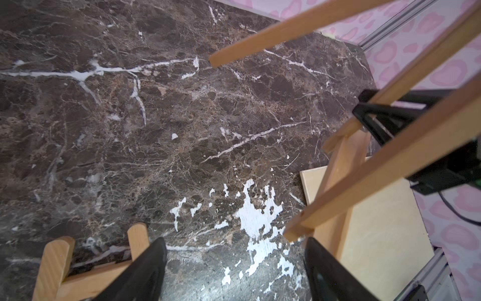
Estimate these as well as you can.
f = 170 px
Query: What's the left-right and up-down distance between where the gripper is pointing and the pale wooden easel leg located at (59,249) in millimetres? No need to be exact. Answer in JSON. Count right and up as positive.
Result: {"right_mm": -168, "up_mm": -64}
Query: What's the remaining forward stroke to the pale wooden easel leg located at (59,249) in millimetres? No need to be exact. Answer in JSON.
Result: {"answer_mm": 41}
